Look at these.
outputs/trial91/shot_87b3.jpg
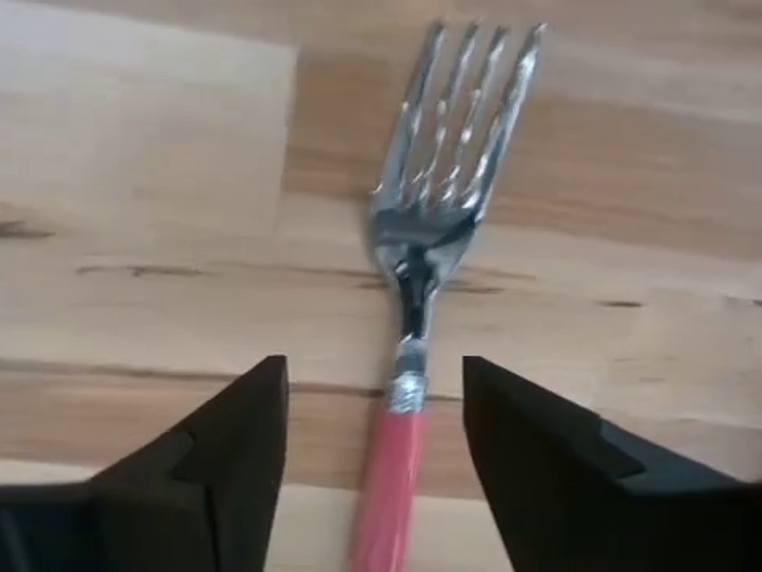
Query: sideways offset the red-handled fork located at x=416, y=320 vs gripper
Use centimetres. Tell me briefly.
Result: Estimate: 1.2 cm to the right.
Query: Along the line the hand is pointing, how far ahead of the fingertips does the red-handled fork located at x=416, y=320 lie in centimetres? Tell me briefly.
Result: Approx. 2.9 cm.
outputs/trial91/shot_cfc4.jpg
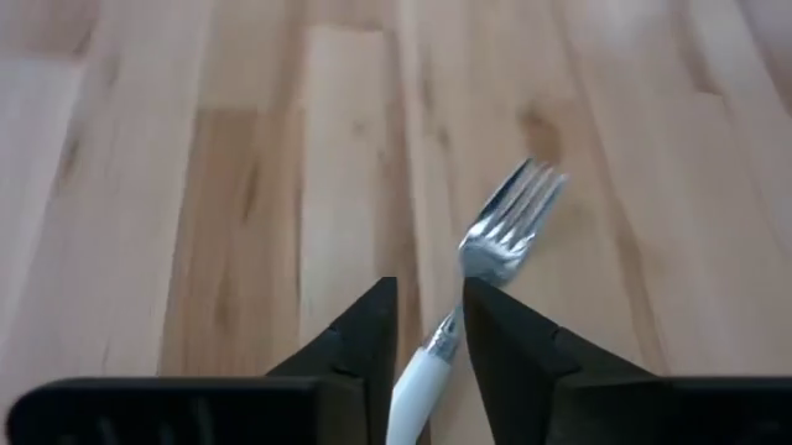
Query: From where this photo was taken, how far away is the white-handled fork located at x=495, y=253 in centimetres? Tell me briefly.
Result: Somewhere near 15.8 cm.
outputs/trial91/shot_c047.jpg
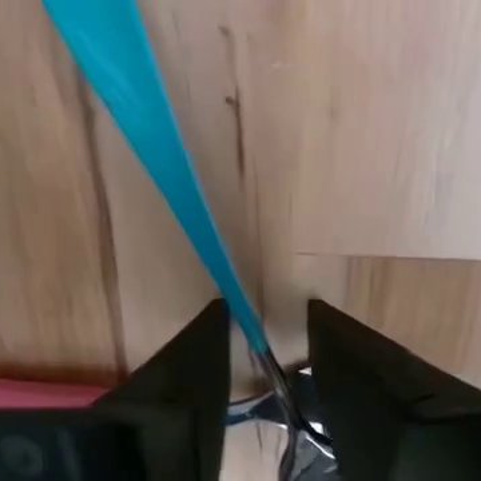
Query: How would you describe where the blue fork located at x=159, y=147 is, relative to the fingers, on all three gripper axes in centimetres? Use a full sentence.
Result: You'd move 2.5 cm to the left, 4.3 cm up and 1.1 cm back.
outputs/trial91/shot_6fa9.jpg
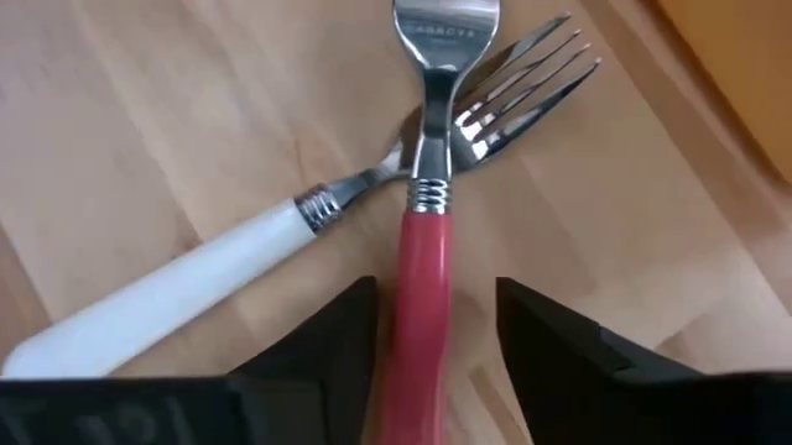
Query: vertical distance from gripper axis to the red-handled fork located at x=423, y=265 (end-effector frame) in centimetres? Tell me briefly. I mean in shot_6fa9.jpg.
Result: I'd say 1.3 cm up.
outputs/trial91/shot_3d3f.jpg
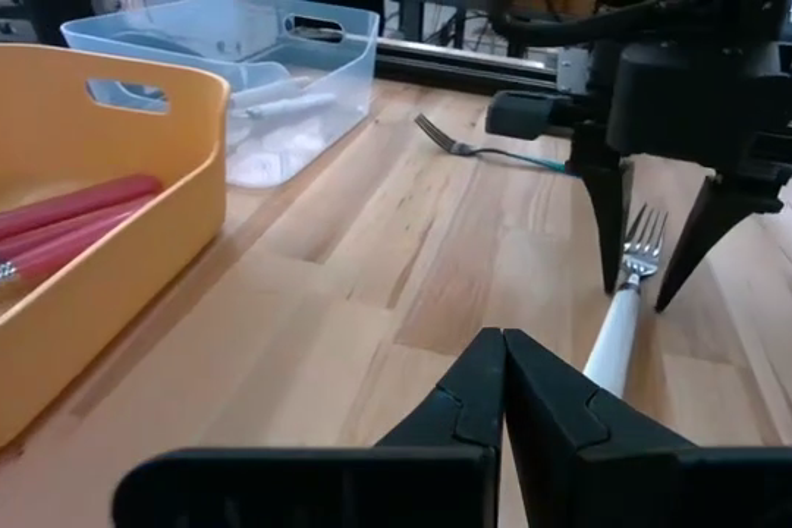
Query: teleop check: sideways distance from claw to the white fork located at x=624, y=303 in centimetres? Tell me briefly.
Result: 7.4 cm to the right, approximately.
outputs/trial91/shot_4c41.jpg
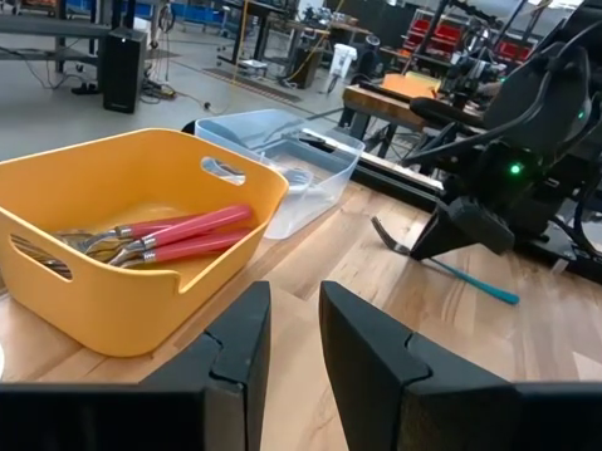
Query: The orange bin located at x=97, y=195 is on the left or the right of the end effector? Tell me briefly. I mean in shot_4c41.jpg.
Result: It's left for the orange bin located at x=97, y=195.
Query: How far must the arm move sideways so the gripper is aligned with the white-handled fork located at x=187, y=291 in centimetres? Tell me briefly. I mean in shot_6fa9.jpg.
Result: About 6.5 cm to the left.
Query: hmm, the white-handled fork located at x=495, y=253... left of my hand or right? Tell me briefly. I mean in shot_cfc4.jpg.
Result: Should be right.
